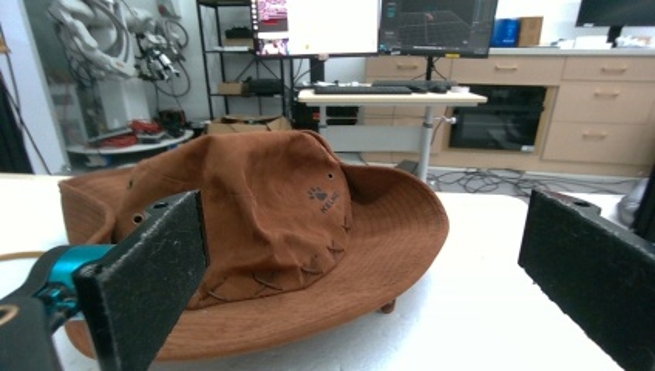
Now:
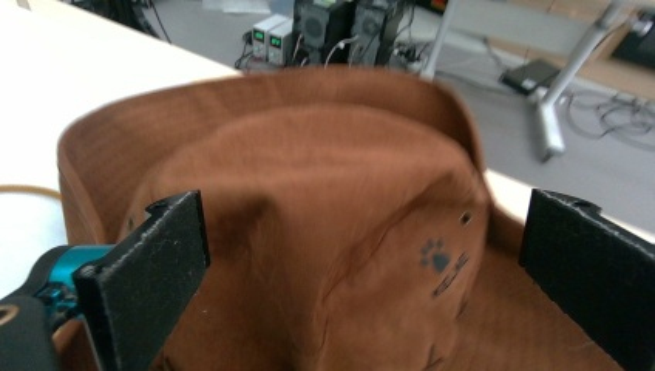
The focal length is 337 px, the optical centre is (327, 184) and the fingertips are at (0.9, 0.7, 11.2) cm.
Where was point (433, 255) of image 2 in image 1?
[316, 194]
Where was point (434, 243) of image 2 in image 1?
[315, 189]
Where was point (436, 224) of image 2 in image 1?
[313, 179]
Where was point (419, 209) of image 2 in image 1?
[298, 169]
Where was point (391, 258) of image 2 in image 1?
[291, 196]
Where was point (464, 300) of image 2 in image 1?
[346, 217]
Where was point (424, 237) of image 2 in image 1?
[308, 186]
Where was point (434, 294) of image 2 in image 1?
[323, 210]
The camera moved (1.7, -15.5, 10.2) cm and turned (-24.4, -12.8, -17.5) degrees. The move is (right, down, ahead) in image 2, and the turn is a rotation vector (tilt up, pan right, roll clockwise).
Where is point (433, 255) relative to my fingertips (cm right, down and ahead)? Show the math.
Same point in image 1: (316, 194)
Lens distortion: small
Corrected for the turn = (316, 194) rotated by (24.4, 12.8, 17.5) degrees = (415, 52)
Disparity in y = 52 − 255 = -203 px
Pixels from centre = 52 − 184 = -132 px
Depth = (focal length × move down − pixels from centre × move ahead) / disparity = (337 × (-15.5) − (-132) × 10.2) / (-203) = (-5223.5 − (-1346.4)) / (-203) = -3877.1 / (-203) = 19.1 cm
Right of the camera = (x − centre x) × depth / focal length = (433 − 327) × 19.1 / 337 = 6.0 cm
Down from the camera = (y − centre y) × depth / focal length = (255 − 184) × 19.1 / 337 = 4.0 cm
Offset = (right, down, depth) − fingertips = (6.0, 4.0, 19.1) − (0.9, 0.7, 11.2) = (5.1, 3.3, 7.9) cm
Would the fingertips close on that exact spot? no
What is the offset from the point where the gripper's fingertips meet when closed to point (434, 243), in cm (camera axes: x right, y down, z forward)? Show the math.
Same point in image 1: (315, 189)
Lens distortion: small
Corrected for the turn = (315, 189) rotated by (24.4, 12.8, 17.5) degrees = (416, 46)
Disparity in y = 46 − 243 = -197 px
Pixels from centre = 46 − 184 = -138 px
Depth = (focal length × move down − pixels from centre × move ahead) / disparity = (337 × (-15.5) − (-138) × 10.2) / (-197) = (-5223.5 − (-1407.6)) / (-197) = -3815.9 / (-197) = 19.4 cm
Right of the camera = (x − centre x) × depth / focal length = (434 − 327) × 19.4 / 337 = 6.2 cm
Down from the camera = (y − centre y) × depth / focal length = (243 − 184) × 19.4 / 337 = 3.4 cm
Offset = (right, down, depth) − fingertips = (6.2, 3.4, 19.4) − (0.9, 0.7, 11.2) = (5.3, 2.7, 8.2) cm
Would the fingertips close on that exact spot? no
